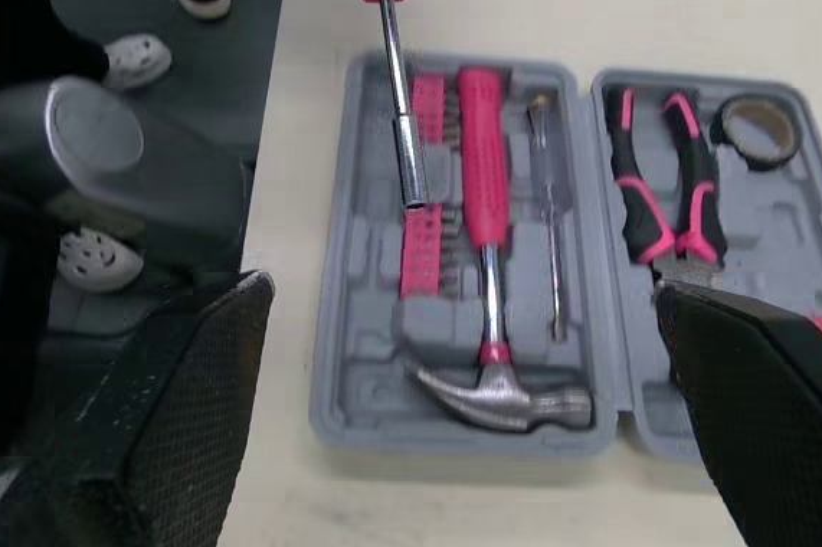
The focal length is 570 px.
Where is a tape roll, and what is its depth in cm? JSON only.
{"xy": [750, 123], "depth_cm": 30.0}
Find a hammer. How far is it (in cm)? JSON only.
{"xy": [498, 403], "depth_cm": 22.4}
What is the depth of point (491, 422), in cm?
22.1
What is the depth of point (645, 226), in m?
0.26
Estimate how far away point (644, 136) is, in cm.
29.4
